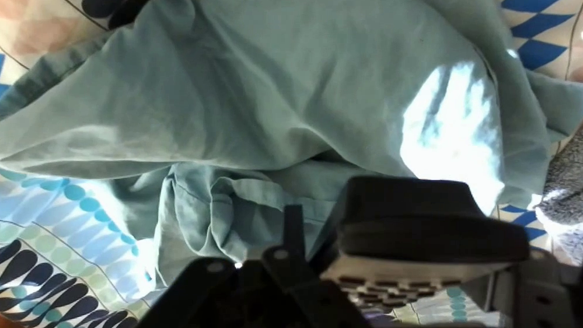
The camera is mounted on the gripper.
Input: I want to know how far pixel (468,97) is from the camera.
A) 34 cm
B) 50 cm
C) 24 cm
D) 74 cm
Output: C
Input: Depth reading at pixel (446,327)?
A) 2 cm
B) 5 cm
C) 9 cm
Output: C
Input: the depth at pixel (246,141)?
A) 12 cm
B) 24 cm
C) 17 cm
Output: B
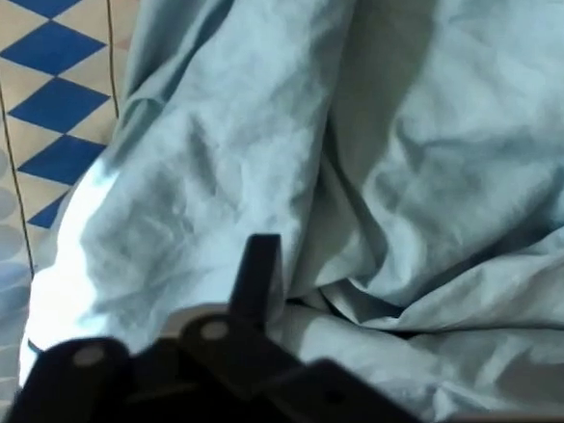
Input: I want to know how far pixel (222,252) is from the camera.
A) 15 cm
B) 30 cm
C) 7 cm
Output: B
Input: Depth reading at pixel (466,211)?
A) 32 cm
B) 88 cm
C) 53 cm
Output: A
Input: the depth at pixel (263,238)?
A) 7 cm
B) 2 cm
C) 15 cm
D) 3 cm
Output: C
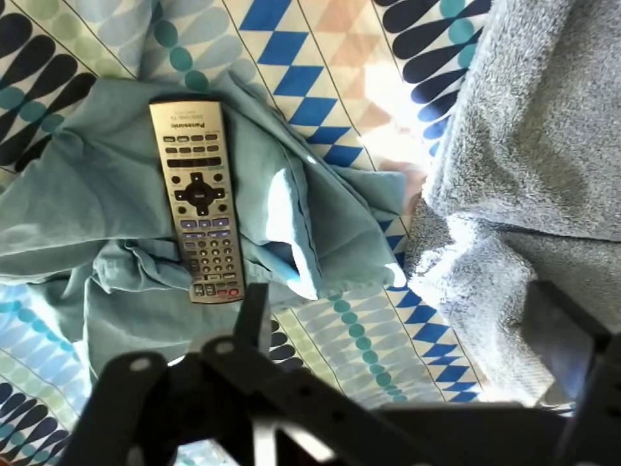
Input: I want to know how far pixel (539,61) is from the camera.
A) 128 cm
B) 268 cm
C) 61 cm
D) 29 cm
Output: D
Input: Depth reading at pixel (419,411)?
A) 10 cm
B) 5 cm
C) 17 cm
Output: A
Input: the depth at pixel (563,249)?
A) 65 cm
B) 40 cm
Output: B
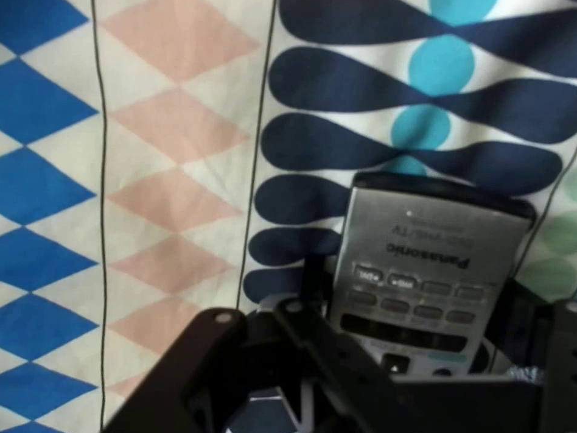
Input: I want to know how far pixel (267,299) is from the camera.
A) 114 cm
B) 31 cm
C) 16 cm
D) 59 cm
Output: C
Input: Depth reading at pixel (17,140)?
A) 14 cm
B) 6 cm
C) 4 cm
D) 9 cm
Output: A
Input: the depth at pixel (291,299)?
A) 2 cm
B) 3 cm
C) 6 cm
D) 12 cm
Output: D
